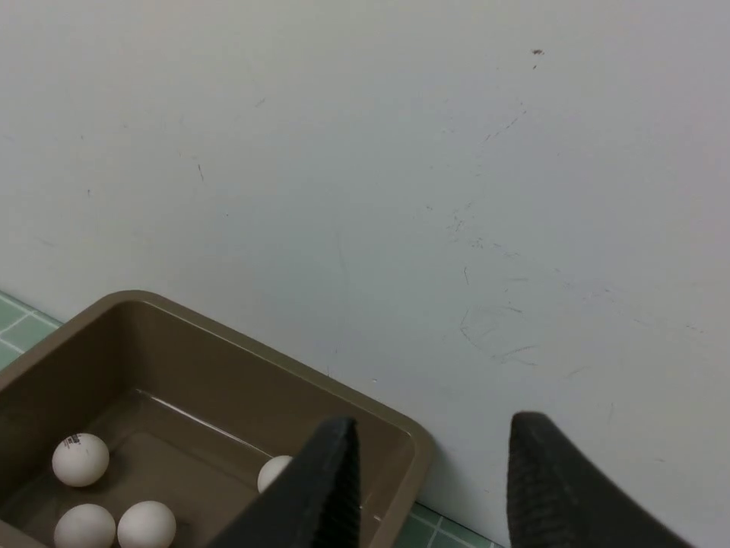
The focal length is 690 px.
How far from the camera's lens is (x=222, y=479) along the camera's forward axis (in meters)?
0.585

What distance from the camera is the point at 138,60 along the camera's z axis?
49.3 centimetres

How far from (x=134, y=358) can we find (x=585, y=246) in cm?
41.2

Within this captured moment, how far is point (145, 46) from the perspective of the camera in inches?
19.05

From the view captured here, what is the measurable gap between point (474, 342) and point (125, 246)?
1.032ft

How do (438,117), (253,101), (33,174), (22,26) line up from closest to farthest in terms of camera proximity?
(438,117), (253,101), (22,26), (33,174)

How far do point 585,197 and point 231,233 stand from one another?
27.5 cm

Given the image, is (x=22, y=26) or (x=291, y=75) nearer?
(x=291, y=75)

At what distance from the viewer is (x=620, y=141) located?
0.371m

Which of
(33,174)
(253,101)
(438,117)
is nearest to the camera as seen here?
(438,117)

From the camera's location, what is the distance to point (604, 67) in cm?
35.6

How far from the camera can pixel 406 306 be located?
504 mm

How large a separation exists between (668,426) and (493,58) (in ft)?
0.892

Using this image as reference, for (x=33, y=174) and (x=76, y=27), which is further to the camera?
(x=33, y=174)

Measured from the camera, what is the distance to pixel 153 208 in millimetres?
568

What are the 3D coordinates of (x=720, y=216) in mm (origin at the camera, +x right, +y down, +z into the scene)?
(195, -32, 368)

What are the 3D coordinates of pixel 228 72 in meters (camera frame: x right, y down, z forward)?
(-0.089, -0.132, 0.465)

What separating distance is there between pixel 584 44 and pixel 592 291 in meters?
0.153

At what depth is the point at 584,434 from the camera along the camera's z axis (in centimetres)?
49.3

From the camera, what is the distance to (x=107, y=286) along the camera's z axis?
651 millimetres

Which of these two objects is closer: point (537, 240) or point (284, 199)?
point (537, 240)

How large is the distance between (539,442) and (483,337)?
1.291 ft

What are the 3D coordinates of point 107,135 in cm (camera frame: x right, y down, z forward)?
(-19.6, -10.6, 54.7)
